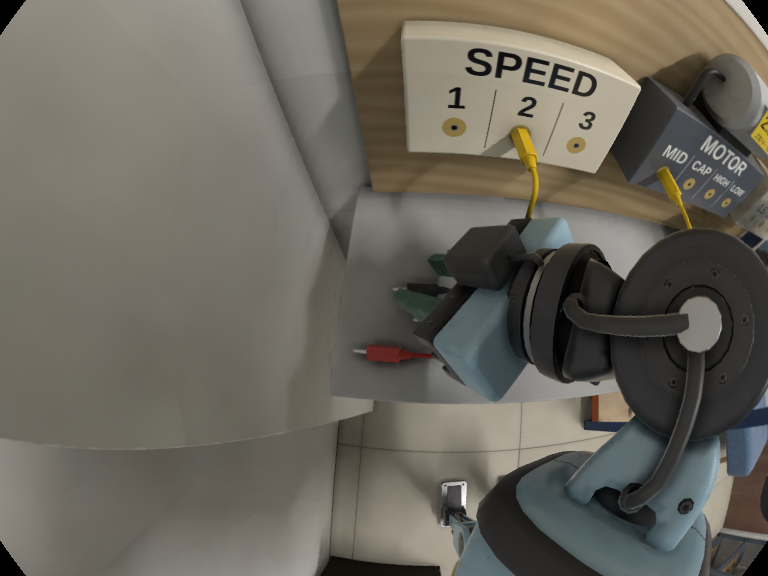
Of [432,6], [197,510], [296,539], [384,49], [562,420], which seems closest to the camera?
[432,6]

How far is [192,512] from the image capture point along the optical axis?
0.212 meters

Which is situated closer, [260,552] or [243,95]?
[243,95]

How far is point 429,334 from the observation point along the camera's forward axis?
14.5 cm

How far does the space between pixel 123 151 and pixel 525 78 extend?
234 millimetres

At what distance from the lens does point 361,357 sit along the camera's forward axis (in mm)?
253

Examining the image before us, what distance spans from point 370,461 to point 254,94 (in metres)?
1.075

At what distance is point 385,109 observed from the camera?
0.218m

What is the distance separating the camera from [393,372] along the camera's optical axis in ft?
0.805

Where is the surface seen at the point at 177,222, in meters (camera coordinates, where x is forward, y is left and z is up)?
(0.127, 0.121, 0.038)

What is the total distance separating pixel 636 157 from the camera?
160 mm

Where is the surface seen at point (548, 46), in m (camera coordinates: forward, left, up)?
(0.111, -0.110, 0.162)

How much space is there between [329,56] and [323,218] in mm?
237

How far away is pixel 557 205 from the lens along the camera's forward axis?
30.2 cm

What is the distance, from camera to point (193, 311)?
0.480ft

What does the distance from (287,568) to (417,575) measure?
0.540 metres

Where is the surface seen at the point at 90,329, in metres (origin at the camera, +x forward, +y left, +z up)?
(0.071, 0.129, -0.018)

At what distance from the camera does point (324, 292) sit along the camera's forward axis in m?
0.411

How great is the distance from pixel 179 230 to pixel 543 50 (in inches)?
9.79

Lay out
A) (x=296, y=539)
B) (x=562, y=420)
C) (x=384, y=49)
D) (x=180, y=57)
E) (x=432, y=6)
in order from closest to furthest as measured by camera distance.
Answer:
(x=180, y=57), (x=432, y=6), (x=384, y=49), (x=296, y=539), (x=562, y=420)

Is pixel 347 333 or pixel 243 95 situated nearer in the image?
pixel 243 95

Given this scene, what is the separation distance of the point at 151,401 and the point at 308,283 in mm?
252

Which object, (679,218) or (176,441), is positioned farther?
(679,218)
